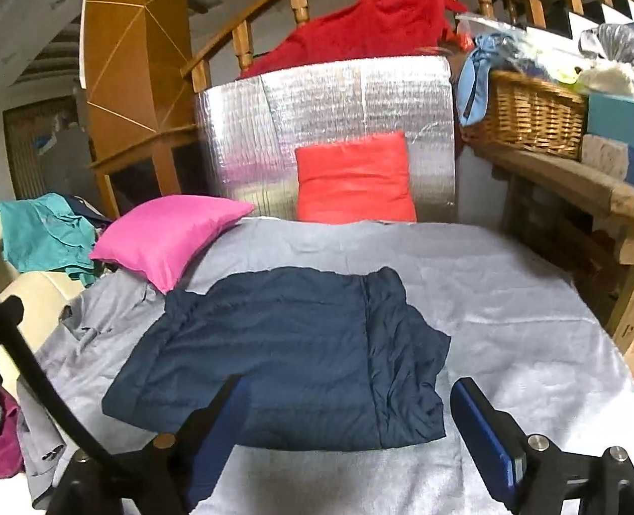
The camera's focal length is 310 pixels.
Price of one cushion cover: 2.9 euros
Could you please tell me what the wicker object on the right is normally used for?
Holding or storing things
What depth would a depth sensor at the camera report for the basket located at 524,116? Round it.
23 inches.
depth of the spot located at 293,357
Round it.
15 inches.
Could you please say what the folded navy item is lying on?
The grey bed cover
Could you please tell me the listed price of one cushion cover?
One cushion cover is listed at 2.9 euros.
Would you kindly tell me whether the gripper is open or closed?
Open
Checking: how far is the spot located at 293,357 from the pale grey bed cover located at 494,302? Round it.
15 inches.
